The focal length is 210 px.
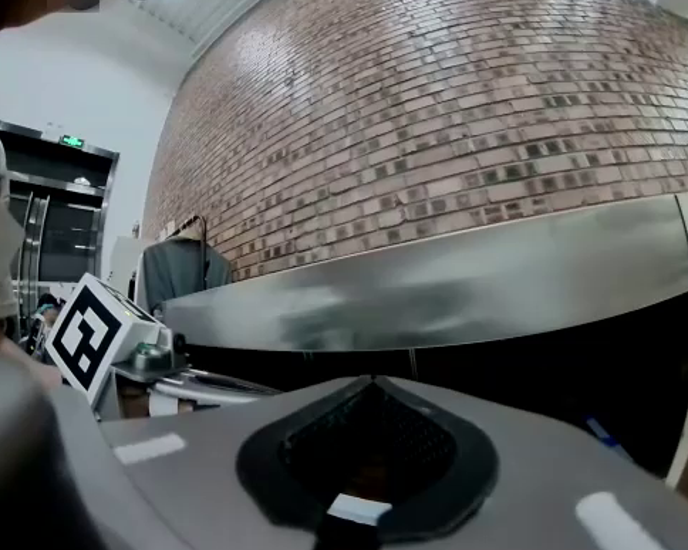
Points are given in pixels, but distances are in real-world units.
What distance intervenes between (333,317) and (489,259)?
5.12 inches

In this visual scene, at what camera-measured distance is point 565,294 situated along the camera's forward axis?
0.097 meters

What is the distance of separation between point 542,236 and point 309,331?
201 mm

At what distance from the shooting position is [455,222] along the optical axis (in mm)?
591

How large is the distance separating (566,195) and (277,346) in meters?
0.812

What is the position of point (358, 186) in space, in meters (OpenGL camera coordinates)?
(0.050, 0.330, -0.768)

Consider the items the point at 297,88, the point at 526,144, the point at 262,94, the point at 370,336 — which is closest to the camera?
the point at 370,336

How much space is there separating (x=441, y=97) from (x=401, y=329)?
2.947ft

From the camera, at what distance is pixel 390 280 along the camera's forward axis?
15.8 centimetres

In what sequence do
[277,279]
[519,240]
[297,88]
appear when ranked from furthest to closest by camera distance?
[297,88] → [277,279] → [519,240]

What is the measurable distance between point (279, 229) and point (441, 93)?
2.892ft

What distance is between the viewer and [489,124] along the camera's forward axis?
529mm

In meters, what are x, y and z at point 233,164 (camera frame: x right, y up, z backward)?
(-0.709, 0.685, -1.219)

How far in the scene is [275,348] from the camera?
216 millimetres

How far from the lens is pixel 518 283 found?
113 millimetres

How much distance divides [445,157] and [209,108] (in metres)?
2.265

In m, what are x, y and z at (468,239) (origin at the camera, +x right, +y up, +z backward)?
(0.085, 0.025, -0.131)

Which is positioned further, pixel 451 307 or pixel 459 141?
pixel 459 141

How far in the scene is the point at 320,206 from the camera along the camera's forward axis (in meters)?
0.853

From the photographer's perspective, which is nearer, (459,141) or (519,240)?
(519,240)

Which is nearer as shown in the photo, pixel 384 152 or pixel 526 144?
pixel 526 144

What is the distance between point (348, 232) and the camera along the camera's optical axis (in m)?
0.782

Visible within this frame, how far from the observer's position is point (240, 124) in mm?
1239
